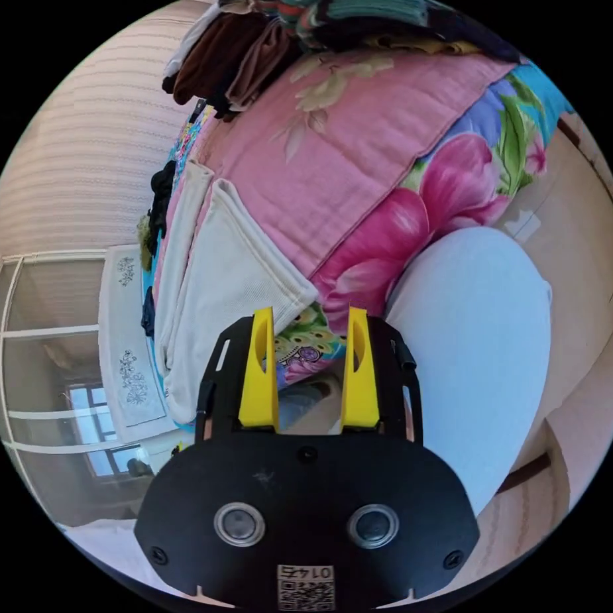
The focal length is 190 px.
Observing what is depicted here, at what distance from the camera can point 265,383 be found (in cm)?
7.1

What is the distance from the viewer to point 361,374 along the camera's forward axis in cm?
7.4

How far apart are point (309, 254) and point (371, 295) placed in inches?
2.50

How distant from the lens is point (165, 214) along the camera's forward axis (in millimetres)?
580

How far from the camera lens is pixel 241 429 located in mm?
56

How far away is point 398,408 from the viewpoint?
0.060m

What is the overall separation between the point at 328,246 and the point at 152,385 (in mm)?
1368

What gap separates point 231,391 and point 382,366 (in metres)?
0.065

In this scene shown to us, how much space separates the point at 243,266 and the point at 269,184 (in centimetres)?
9.2

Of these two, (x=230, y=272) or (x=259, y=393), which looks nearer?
(x=259, y=393)

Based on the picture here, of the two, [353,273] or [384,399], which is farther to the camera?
[353,273]

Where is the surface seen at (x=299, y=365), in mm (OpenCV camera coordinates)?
(-9, 80, 246)

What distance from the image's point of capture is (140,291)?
3.728 ft

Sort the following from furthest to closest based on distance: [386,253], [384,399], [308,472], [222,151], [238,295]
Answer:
[222,151], [238,295], [386,253], [384,399], [308,472]

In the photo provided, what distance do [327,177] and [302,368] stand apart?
0.227 m

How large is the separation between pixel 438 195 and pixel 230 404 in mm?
171

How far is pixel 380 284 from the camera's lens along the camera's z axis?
0.147 meters

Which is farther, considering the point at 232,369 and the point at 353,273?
the point at 353,273

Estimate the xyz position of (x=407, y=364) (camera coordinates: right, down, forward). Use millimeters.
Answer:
(47, 26, 76)

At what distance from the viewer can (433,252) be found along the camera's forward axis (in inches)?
4.62

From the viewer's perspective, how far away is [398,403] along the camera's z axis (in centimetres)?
6.2

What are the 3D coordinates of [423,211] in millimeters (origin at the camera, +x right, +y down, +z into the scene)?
(83, -67, 107)

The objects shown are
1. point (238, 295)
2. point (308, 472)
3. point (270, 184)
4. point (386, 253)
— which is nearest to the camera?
point (308, 472)
